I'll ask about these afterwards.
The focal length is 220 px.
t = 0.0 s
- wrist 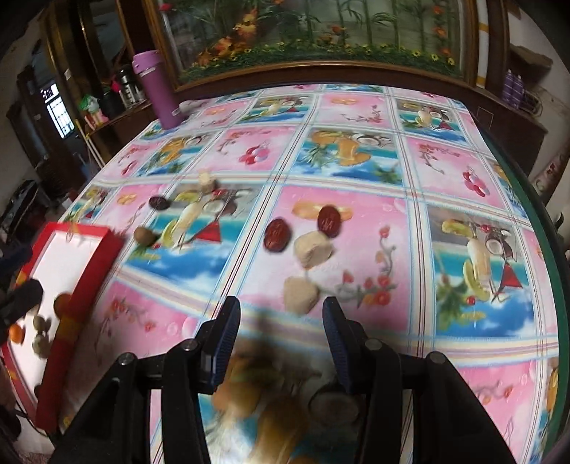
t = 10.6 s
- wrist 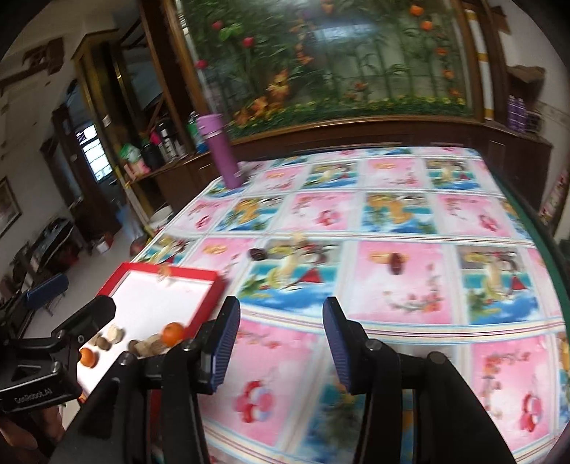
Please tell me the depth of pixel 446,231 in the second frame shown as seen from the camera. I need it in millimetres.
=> 276
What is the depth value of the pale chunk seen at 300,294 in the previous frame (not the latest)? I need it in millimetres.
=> 144
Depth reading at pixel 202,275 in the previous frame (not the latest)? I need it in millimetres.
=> 174
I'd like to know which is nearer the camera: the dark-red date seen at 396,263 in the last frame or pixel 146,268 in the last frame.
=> dark-red date seen at 396,263 in the last frame
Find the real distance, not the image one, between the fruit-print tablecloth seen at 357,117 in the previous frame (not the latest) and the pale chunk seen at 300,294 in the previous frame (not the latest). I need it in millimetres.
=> 314
